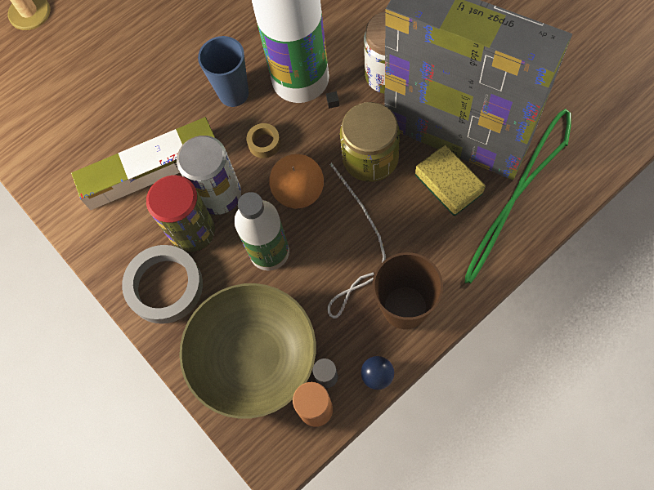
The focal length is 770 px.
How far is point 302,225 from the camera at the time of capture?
3.563 ft

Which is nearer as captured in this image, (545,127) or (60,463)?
(545,127)

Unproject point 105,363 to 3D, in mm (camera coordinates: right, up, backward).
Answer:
(-566, -303, -1956)

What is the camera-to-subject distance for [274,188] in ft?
3.450

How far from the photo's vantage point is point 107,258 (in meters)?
1.088

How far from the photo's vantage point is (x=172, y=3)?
4.053 ft

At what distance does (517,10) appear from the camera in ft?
3.896

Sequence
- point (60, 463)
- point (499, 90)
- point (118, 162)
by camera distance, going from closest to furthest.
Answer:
point (499, 90)
point (118, 162)
point (60, 463)

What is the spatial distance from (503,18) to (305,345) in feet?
1.539

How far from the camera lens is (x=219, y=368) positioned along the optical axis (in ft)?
3.336

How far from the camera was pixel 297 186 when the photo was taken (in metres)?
1.036

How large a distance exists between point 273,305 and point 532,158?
423 mm

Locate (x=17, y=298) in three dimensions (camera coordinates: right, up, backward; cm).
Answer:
(-82.0, -14.2, -203.4)

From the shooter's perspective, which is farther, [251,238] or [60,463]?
[60,463]

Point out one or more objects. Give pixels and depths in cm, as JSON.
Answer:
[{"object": "cup", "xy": [407, 289], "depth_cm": 103.9}, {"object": "can", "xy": [210, 173], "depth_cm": 98.8}, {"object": "sponge", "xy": [450, 180], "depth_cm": 106.3}]

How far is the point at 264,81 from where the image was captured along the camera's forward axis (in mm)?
1173

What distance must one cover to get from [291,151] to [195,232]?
0.201 meters

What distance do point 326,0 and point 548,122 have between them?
15.72 inches
